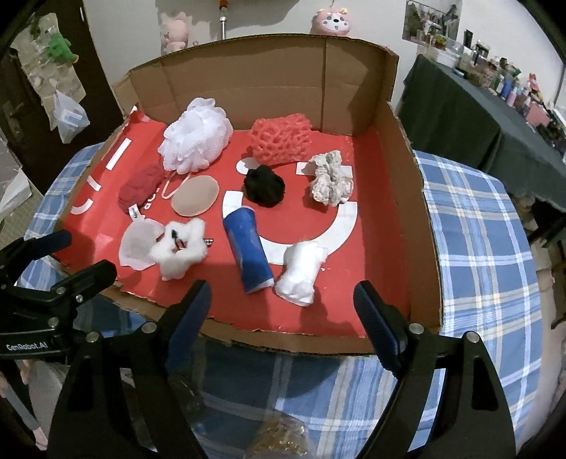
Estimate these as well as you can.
Which one is more distant from the lens: the black scrunchie near (264,187) or the blue plaid cloth near (276,380)?

the black scrunchie

What would you say the width of the black scrunchie near (264,187) is?

around 39 mm

distance from camera to the white cotton wad near (303,258)?

around 164 mm

How wide is the blue roll near (240,227), so I know how far to open the claw?

around 26 mm

